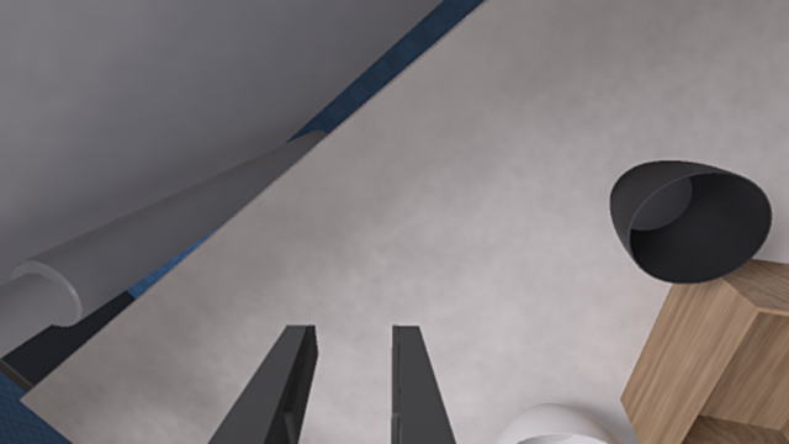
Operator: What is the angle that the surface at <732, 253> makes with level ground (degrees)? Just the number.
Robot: 88
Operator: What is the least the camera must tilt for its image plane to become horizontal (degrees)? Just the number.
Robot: 25
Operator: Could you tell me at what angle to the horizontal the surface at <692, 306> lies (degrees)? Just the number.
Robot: 90
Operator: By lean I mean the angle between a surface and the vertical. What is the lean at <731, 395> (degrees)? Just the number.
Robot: 90
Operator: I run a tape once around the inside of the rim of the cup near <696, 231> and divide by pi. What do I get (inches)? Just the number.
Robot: 2.9
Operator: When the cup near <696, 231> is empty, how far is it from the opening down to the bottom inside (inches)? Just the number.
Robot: 2.5
